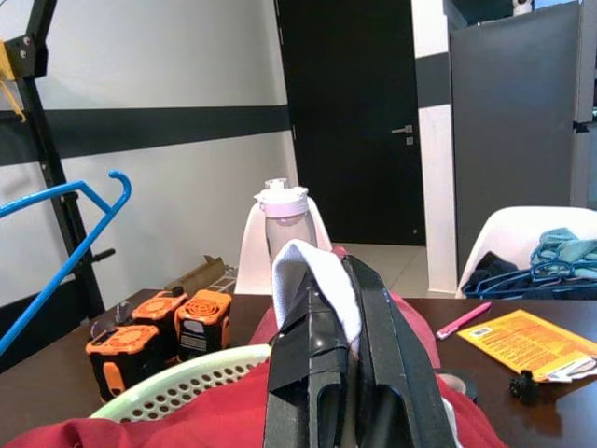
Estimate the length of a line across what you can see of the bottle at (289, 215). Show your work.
Physical span ≈ 6.3 cm
Opposite edges: (265, 222), (309, 211)
Span in the image = sqrt((309 - 265)^2 + (222 - 211)^2) = 45 px
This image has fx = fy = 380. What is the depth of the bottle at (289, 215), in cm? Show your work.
Distance from the camera = focal length * physical span / span in the image = 380 * 6.3 / 45 = 53.2 cm
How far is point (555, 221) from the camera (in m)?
0.865
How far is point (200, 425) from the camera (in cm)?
23.8
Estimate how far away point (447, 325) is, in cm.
52.6
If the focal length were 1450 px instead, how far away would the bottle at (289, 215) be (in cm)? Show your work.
Distance from the camera = focal length * physical span / span in the image = 1450 * 6.3 / 45 = 203.0 cm
